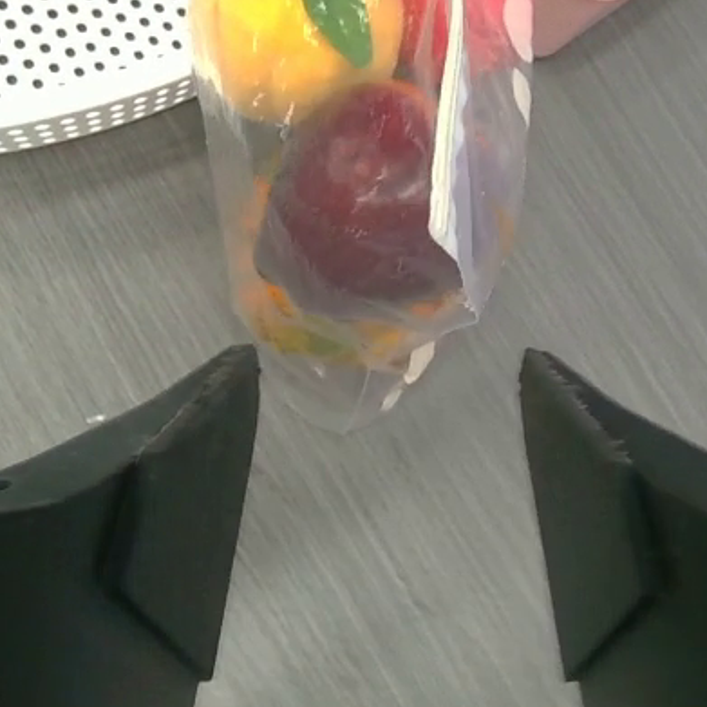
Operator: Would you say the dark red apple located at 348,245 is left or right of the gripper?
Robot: Left.
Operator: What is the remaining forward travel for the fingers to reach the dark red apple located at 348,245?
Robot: 70 mm.
